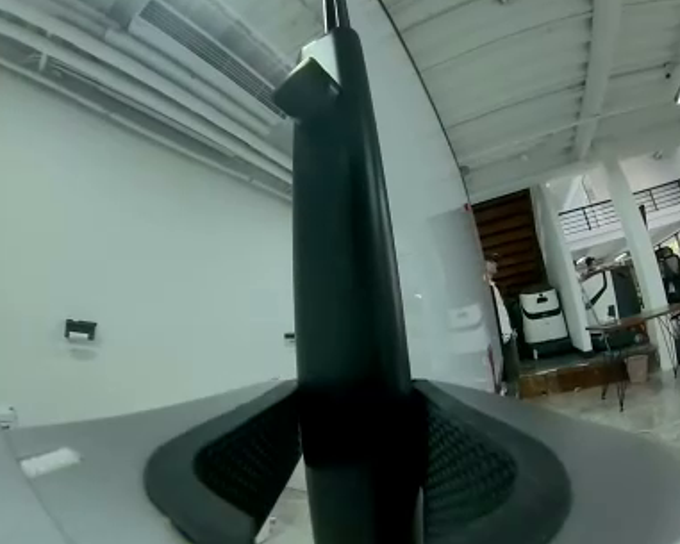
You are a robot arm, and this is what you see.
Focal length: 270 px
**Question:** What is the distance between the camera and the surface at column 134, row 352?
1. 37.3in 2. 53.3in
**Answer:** 2

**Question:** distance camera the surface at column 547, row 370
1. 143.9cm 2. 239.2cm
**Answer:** 2

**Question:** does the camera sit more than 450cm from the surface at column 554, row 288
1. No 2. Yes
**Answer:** 1

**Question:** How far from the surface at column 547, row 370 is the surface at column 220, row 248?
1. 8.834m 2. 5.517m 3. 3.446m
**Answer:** 3

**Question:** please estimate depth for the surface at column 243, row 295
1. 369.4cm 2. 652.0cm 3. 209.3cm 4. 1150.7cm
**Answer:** 3

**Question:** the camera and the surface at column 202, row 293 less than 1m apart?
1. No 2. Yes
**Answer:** 1

